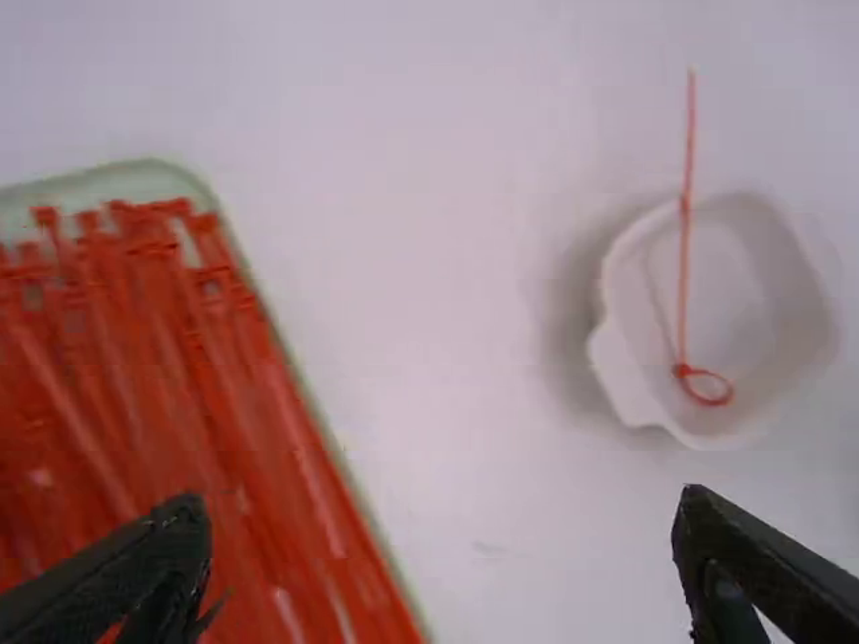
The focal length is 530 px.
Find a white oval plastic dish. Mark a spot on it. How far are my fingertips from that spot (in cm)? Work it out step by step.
Where the fingertips would meet: at (443, 517), depth ≈ 9.5 cm
White oval plastic dish: at (765, 332), depth ≈ 38.8 cm
Ahead = object depth − fingertip depth = 38.8 − 9.5 = 29.3 cm
Right of the fingertips ≈ 24.2 cm
Down from the fingertips ≈ -3.1 cm
Straight-line distance = √(ahead² + right² + down²) = √(29.3² + 24.2² + (-3.1)²) = 38.1 cm
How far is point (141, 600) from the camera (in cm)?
7.4
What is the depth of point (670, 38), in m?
0.43
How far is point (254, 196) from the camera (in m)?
0.27
